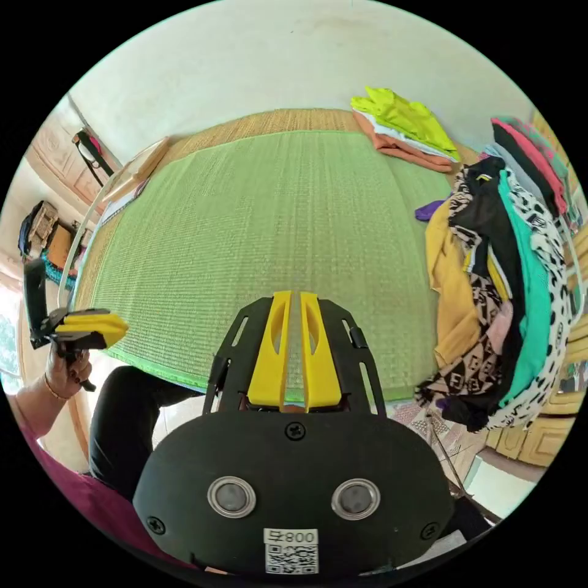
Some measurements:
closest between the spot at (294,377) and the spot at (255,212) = spot at (294,377)
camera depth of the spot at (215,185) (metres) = 0.35
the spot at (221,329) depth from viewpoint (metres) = 0.25
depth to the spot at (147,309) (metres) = 0.28
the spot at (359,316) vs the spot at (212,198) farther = spot at (212,198)
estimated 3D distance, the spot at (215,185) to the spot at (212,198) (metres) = 0.05
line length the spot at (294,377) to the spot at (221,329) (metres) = 0.13
